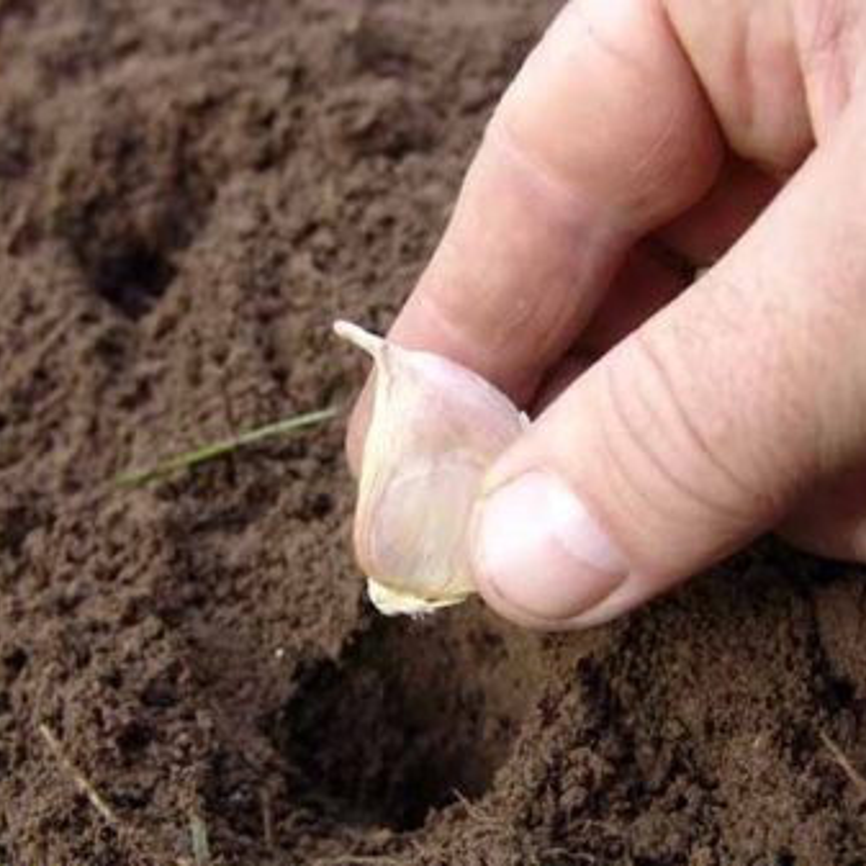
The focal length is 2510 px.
Query: Is the dry grass stalk @ <78, 777> or the point at <11, 96> the nearer one? Use a full sentence.
Result: In the comparison between the dry grass stalk @ <78, 777> and the point at <11, 96>, the closer to the camera is the dry grass stalk @ <78, 777>.
Query: Between the point at <736, 1> and the point at <227, 158>, which is nearer the lens? Use a full sentence.
Result: The nearer to the camera, of the point at <227, 158> and the point at <736, 1>, is the point at <736, 1>.
Query: Less than 130 millimeters between the lens and the point at <836, 566>?
Result: No
Query: So how far away from us is the garlic clove in this picture in millimeters? Use a full sentence.
Result: The z-distance from the camera to the garlic clove is 287 millimeters.
Query: How far apart, point to point, are the garlic clove @ <422, 474> and the dry grass stalk @ <78, 777> in millimeters? Use a full sentence.
Result: Taking depth into account, the garlic clove @ <422, 474> and the dry grass stalk @ <78, 777> are 53 millimeters apart.
